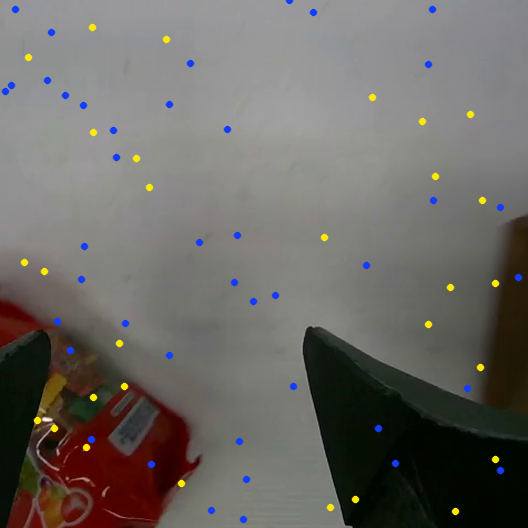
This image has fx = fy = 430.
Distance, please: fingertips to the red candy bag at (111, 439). 3.7 inches
